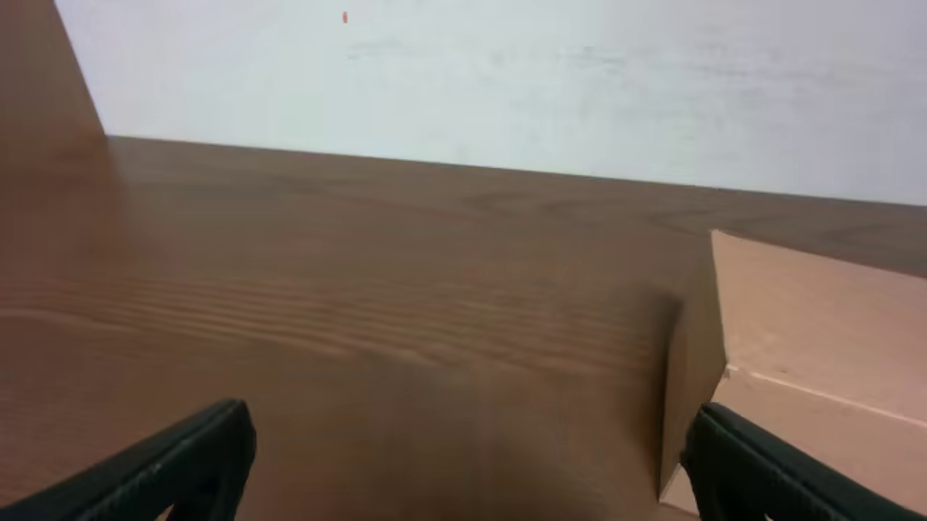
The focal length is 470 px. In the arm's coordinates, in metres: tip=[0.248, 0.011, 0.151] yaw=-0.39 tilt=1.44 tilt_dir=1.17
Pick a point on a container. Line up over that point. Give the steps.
Container: at (826, 348)
Going straight down, the gripper lands: below the image
Offset right in the image ~ 0.162 m
Offset up in the image ~ 0.087 m
Image right, in the arm's axes = (cos(yaw), sin(yaw)) = (cos(-0.39), sin(-0.39)) = (0.925, -0.380)
Image up, in the arm's axes = (-sin(yaw), cos(yaw)) = (0.380, 0.925)
Move = offset right * image right + offset up * image up = 0.162 * (0.925, -0.380) + 0.087 * (0.380, 0.925) = (0.183, 0.019) m
New position = tip + move = (0.248, 0.011) + (0.183, 0.019) = (0.431, 0.030) m
Length of the move = sqrt(0.183**2 + 0.019**2) = 0.184 m
Lined up already (within 0.02 m)? 0.184 >= 0.02, so no
